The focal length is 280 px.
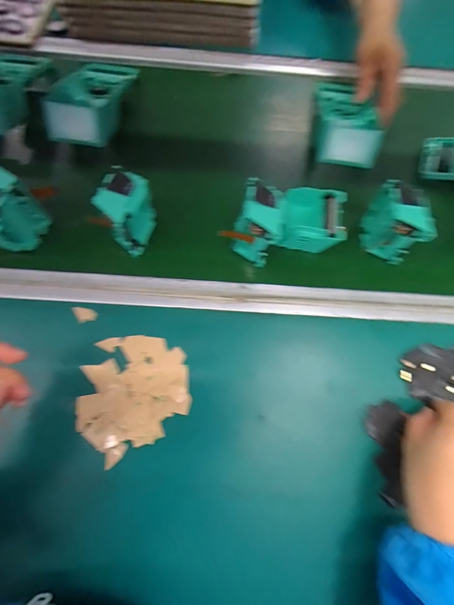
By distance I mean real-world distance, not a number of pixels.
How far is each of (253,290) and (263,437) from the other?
16.6cm

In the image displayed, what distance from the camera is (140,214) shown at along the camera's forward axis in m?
0.36

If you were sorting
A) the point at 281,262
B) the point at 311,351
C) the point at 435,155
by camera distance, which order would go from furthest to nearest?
the point at 435,155
the point at 281,262
the point at 311,351

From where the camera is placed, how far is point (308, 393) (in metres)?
0.31

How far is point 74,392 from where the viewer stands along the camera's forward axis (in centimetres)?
30.8

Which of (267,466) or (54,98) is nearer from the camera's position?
(267,466)

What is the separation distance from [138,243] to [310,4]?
66.1 centimetres

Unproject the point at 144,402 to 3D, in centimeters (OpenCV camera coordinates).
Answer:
(-8.7, 10.5, 29.8)

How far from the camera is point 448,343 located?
1.094 feet

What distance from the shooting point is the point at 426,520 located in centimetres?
22.0

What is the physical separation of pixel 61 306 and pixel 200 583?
1.035ft

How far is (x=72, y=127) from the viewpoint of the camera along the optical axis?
0.43 m

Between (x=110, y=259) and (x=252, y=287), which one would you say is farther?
(x=110, y=259)

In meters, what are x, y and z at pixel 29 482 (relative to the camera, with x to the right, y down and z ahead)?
(-0.195, 0.177, 0.280)

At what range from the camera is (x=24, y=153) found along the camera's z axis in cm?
42.6

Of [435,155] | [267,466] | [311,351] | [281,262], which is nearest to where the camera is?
[267,466]

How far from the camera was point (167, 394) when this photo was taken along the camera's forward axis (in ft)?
1.00

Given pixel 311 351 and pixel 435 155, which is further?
pixel 435 155

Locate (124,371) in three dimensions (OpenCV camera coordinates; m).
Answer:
(-0.112, 0.075, 0.310)

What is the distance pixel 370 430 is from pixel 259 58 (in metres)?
0.62

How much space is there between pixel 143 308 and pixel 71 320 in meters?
0.08

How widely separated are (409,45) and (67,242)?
69.0 cm

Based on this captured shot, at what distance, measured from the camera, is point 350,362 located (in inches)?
12.90
